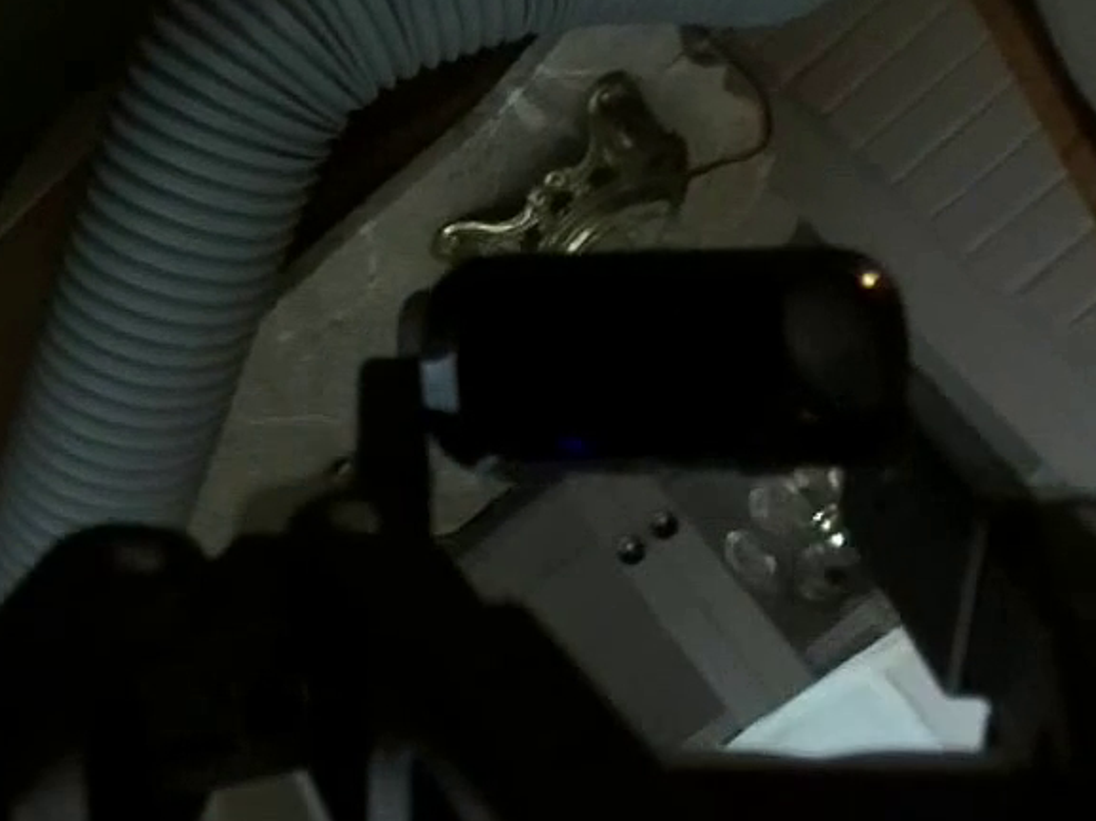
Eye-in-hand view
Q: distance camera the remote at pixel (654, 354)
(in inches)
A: ~6 inches
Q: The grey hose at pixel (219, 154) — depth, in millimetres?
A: ~748 millimetres
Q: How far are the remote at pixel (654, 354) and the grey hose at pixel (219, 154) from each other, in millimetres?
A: ~614 millimetres
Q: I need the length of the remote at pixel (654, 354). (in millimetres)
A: ~53 millimetres
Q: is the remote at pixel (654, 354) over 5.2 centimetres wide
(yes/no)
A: no
